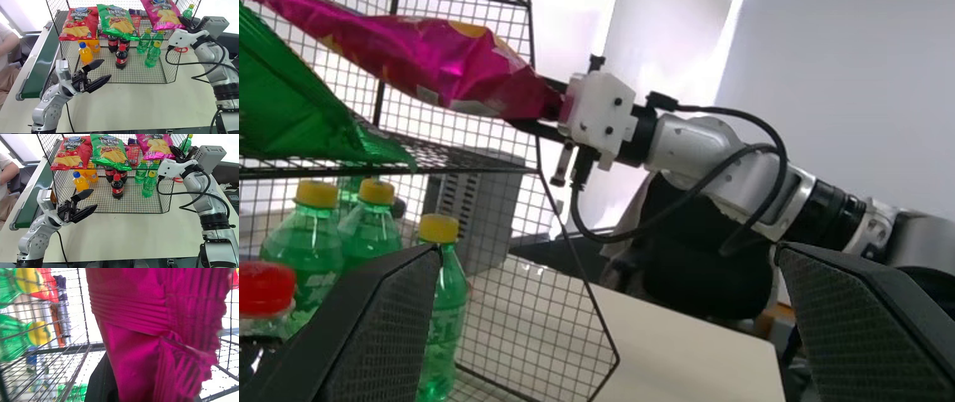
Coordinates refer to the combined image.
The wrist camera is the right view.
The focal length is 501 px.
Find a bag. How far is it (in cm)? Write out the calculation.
Position in the image: (412, 52)
Endpoints: (391, 86), (405, 17)
Size in the image = sqrt((405 - 391)^2 + (86 - 17)^2) = 70 px
Physical size: about 3.9 cm
Distance from the camera = focal length * physical size / size in the image = 501 * 3.9 / 70 = 27.9 cm
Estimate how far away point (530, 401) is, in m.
0.438
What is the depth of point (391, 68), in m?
0.273
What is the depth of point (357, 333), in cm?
6.5
